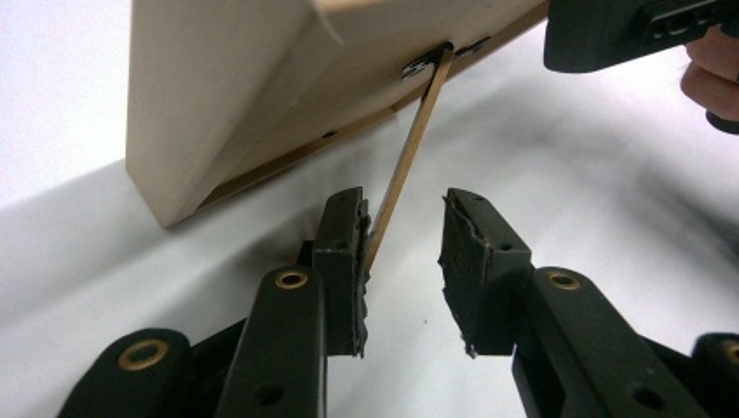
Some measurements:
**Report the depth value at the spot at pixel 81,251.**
11.5 centimetres.

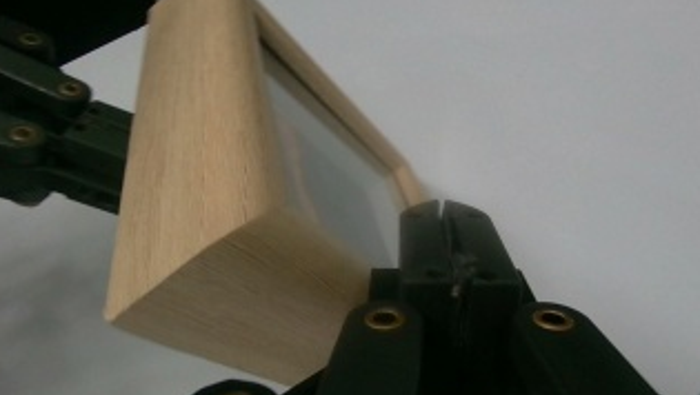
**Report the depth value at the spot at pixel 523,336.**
6.5 centimetres.

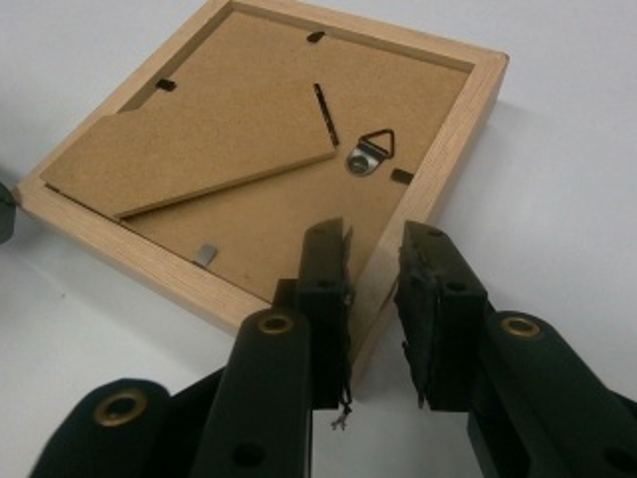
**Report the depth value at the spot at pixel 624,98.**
16.5 centimetres.

